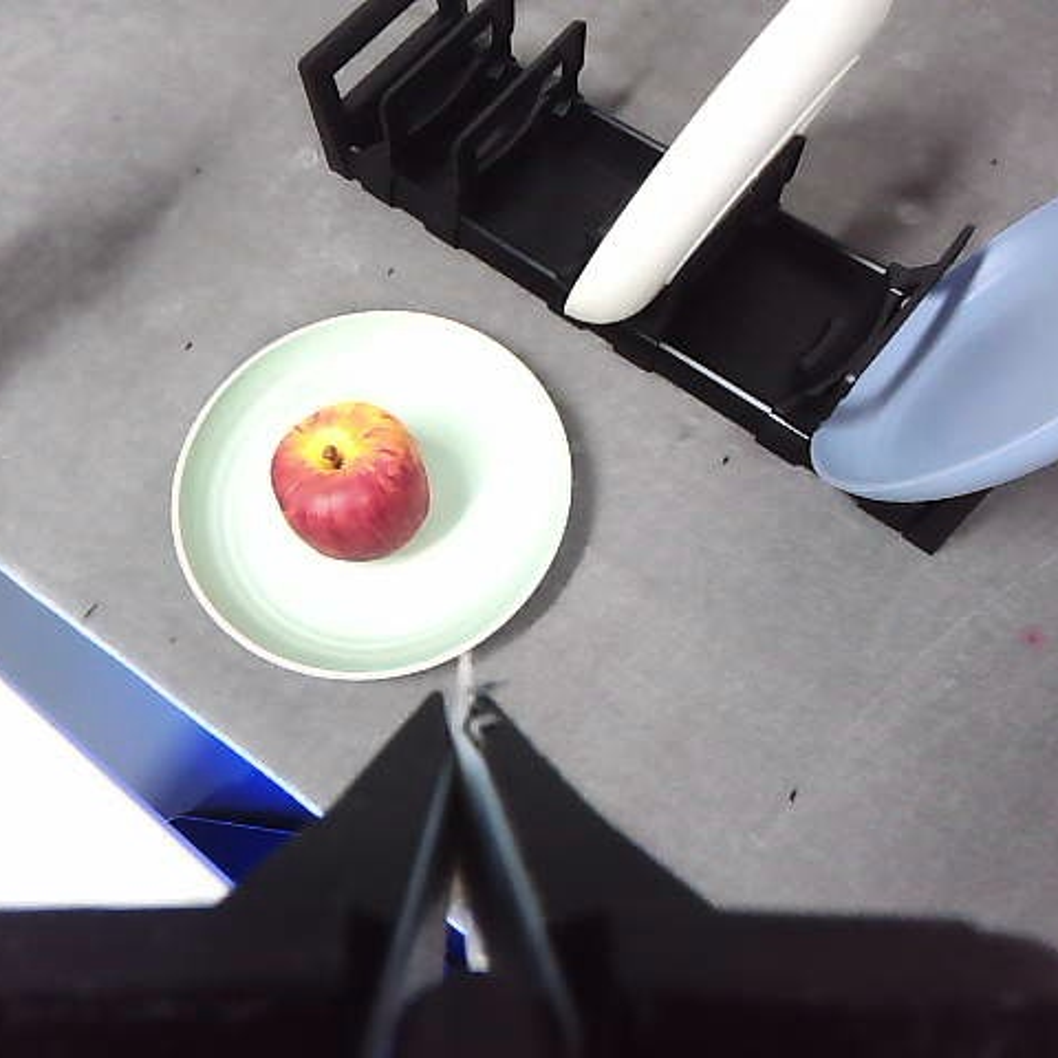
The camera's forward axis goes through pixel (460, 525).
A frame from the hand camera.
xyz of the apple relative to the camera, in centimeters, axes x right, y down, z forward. (-5.1, -2.6, 44.6)
